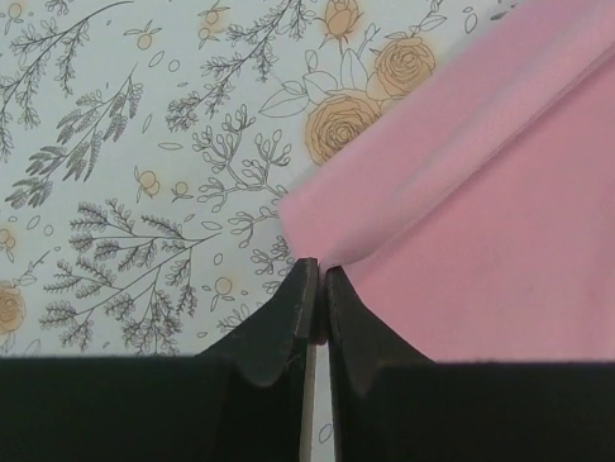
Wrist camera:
Does pixel (199, 115) or pixel (265, 365) sit farther from the camera? Tell me briefly.
=> The more distant is pixel (199, 115).
Could you estimate how far pixel (219, 6) is from the camera? Round it. Tell me briefly.
=> Looks like 10 inches.
Report the depth value at pixel (218, 71). Round it. Tell me briefly.
=> Roughly 10 inches.
